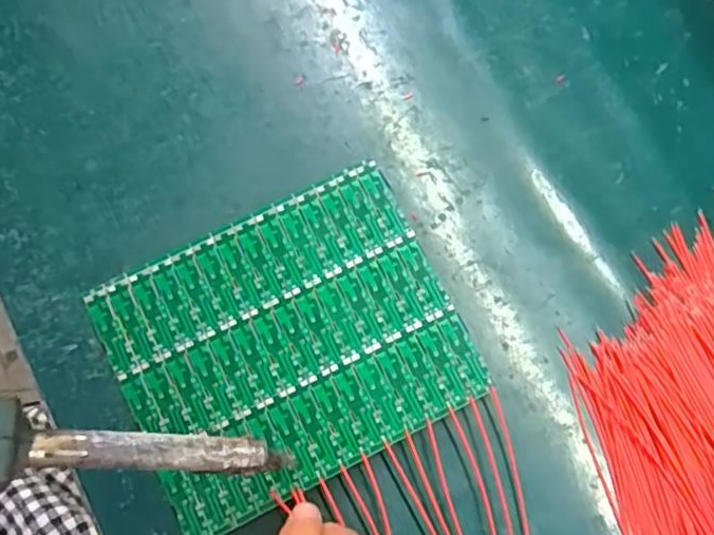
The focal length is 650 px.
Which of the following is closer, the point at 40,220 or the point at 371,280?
the point at 371,280

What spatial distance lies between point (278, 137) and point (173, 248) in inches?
3.04

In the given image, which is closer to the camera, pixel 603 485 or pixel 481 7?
pixel 603 485

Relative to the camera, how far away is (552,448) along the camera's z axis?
0.957ft

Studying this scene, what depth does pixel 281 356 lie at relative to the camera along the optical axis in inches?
11.69

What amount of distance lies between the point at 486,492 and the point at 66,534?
220mm

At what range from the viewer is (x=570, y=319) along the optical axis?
0.30 meters

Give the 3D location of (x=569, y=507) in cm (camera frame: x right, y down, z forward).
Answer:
(9.7, 10.9, 28.5)

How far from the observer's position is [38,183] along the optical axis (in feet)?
1.12

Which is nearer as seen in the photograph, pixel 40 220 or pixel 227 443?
pixel 227 443

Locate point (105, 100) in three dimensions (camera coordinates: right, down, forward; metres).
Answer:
(-0.129, -0.085, 0.346)

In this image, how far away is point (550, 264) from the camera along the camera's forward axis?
0.31 meters

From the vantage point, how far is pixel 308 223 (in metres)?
0.31

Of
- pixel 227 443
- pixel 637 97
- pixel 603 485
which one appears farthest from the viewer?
pixel 637 97

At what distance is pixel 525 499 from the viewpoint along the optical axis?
28.6 cm

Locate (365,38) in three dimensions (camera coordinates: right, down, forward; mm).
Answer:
(5, -122, 349)

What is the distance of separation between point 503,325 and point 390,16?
0.18 meters

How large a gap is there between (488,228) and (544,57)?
0.327 ft

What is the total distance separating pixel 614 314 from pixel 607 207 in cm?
5.5

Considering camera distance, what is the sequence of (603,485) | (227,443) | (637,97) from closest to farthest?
(227,443)
(603,485)
(637,97)

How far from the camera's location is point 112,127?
343mm

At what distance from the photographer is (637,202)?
1.043ft

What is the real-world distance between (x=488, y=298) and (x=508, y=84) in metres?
0.12
